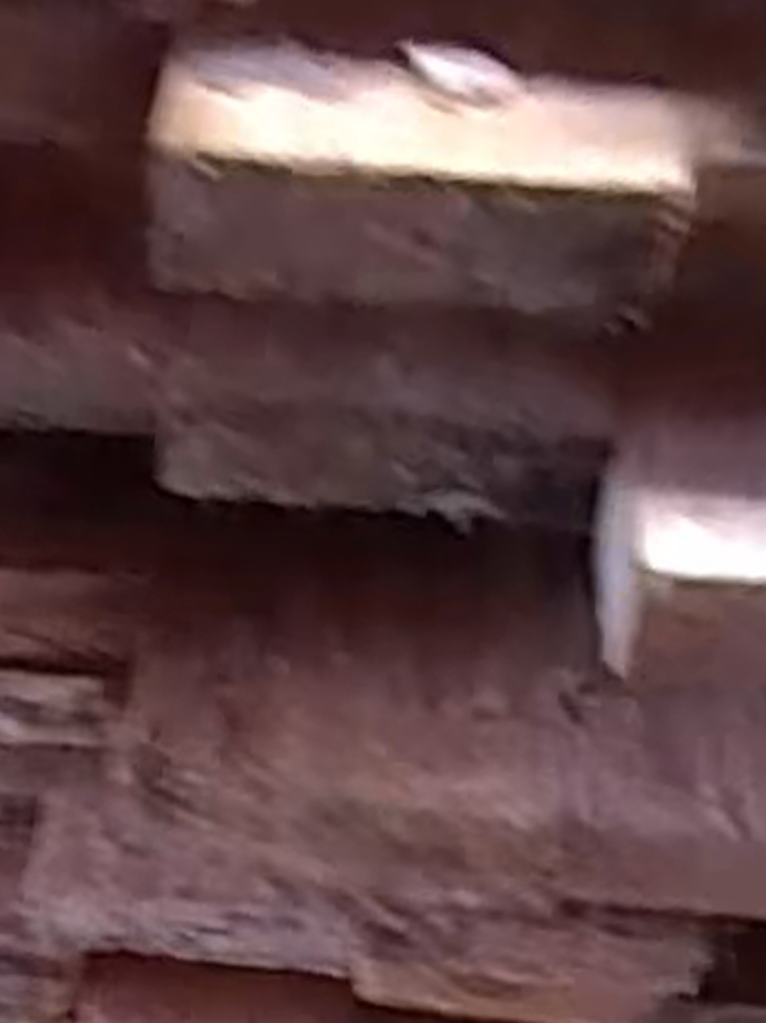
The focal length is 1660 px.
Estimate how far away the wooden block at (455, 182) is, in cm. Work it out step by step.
Opposite edges: (145, 162), (696, 200)
Real span ≈ 6.7 cm
Span in pixels = sqrt((696 - 145)^2 + (200 - 162)^2) = 552 px
Distance = focal length * real span / span in pixels = 1660 * 6.7 / 552 = 20.1 cm
